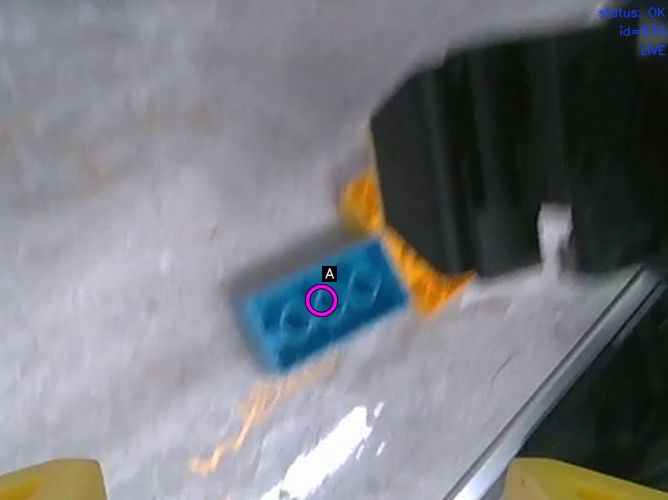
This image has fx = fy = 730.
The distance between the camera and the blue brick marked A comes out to 284 mm.
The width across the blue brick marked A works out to 31 mm.
